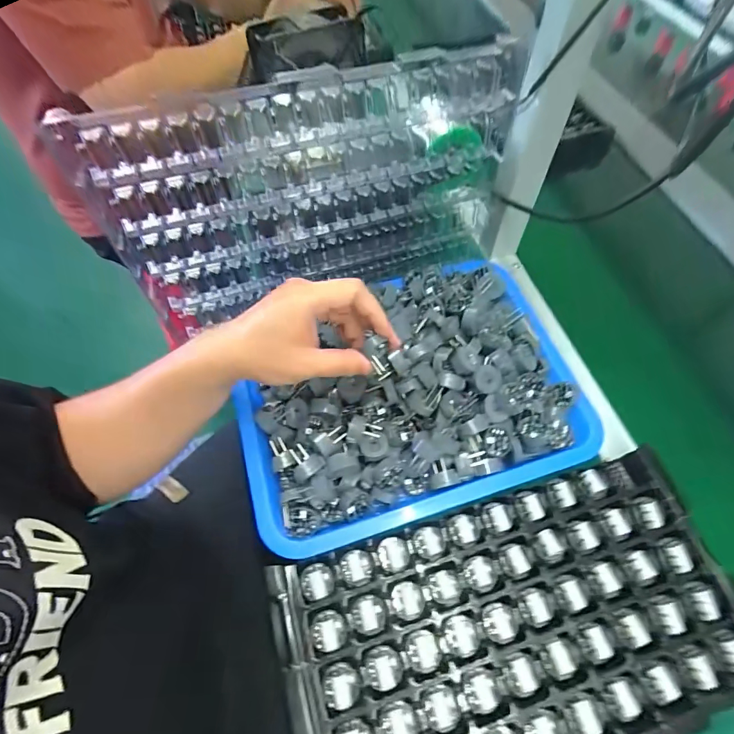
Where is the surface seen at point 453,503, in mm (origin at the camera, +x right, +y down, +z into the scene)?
(76, 120, 357)

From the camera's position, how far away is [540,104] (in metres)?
0.400

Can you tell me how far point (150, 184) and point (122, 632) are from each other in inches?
14.96

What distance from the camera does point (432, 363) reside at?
404mm

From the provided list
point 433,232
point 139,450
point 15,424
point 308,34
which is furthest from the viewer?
point 308,34

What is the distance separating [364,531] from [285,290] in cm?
20.8

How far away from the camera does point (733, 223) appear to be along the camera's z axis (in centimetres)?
80.5

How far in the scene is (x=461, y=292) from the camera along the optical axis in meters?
0.438

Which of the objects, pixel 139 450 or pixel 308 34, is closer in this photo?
pixel 139 450

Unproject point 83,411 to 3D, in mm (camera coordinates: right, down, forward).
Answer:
(-249, 41, 385)

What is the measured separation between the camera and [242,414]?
1.258 ft

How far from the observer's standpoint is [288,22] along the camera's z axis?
1.885 ft

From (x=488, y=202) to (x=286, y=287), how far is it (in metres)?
0.271

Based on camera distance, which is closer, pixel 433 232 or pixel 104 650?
pixel 104 650

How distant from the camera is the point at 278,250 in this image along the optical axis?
43.8 centimetres

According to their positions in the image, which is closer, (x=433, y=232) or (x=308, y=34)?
(x=433, y=232)

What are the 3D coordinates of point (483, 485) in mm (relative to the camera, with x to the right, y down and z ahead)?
(105, 107, 364)

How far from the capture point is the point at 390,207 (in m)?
0.432

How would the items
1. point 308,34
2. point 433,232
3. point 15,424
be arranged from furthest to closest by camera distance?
1. point 308,34
2. point 433,232
3. point 15,424

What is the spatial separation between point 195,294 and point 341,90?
230 mm

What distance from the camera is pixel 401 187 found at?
432 millimetres

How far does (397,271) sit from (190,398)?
0.272 m

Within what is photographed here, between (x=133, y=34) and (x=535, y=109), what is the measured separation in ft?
1.612
